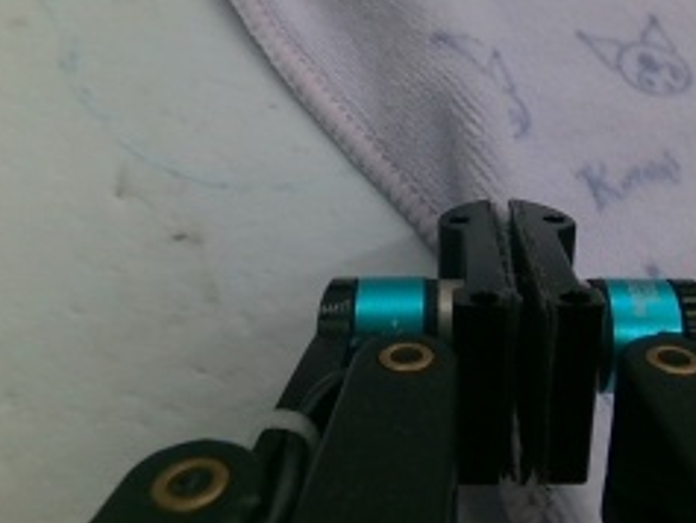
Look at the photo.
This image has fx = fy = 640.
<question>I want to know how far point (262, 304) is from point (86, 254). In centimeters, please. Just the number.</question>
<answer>2.9</answer>
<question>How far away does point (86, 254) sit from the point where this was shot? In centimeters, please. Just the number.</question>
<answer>10.8</answer>
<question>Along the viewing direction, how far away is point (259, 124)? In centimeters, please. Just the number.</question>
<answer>12.6</answer>
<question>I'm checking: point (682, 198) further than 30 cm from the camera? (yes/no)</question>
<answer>no</answer>
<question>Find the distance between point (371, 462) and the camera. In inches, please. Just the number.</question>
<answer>2.2</answer>
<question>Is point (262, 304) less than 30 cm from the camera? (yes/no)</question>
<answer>yes</answer>
